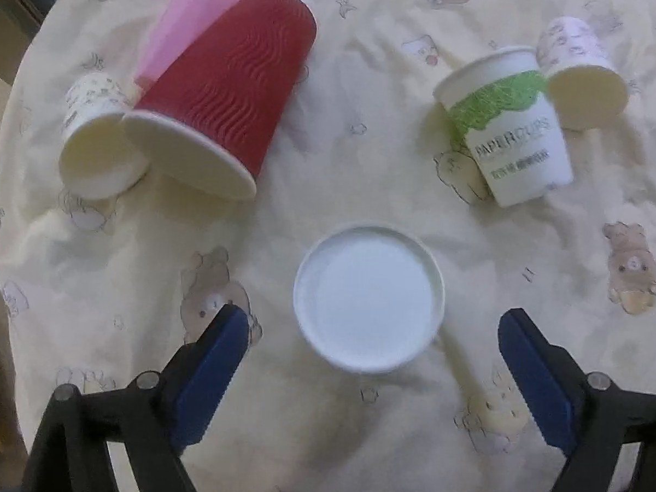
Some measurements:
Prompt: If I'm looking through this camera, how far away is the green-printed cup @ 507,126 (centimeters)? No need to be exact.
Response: 17 centimeters

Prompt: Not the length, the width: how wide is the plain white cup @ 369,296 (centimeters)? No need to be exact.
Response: 5 centimeters

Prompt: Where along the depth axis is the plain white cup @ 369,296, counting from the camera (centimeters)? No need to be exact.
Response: 11 centimeters

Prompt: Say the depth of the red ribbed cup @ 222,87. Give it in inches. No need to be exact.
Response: 6 inches

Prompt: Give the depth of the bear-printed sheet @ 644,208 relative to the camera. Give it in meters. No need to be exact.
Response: 0.21 meters

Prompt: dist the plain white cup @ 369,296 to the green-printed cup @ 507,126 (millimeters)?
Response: 118 millimeters

